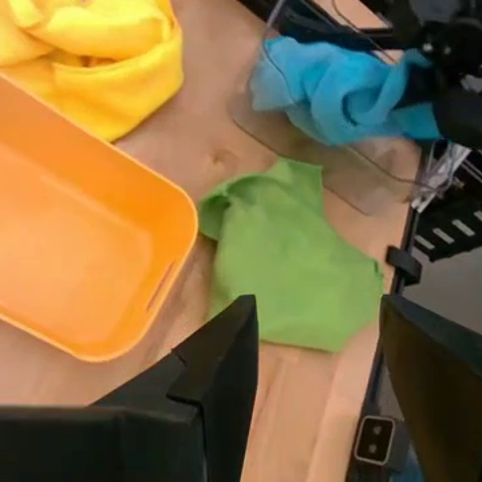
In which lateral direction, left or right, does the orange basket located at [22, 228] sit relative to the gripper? left
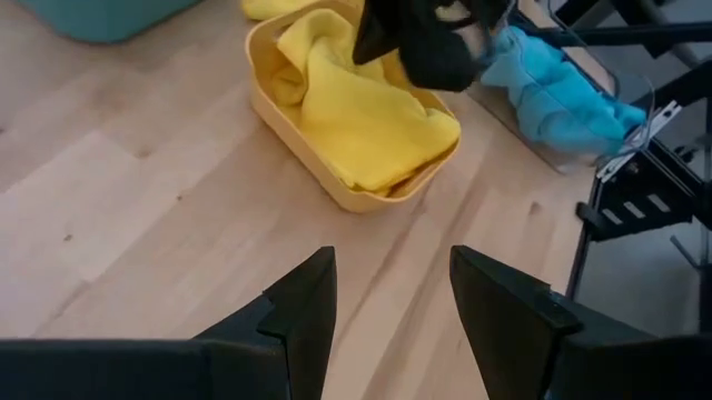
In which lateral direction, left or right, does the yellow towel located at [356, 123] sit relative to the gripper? left
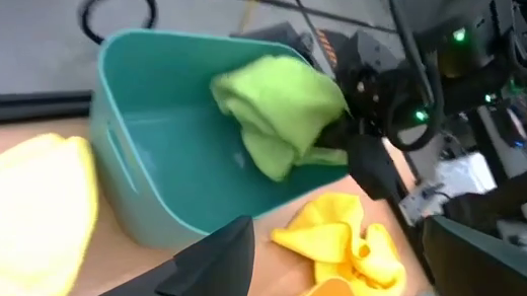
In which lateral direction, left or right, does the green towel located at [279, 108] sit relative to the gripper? left
